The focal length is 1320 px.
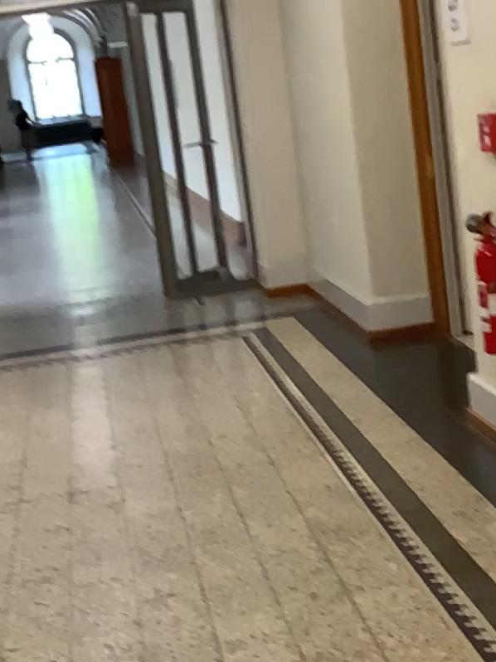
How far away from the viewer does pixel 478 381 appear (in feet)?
16.4

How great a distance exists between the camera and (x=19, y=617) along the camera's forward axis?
154 inches

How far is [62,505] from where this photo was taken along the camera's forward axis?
194 inches

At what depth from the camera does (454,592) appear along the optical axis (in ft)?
12.3

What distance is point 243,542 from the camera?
4349 millimetres
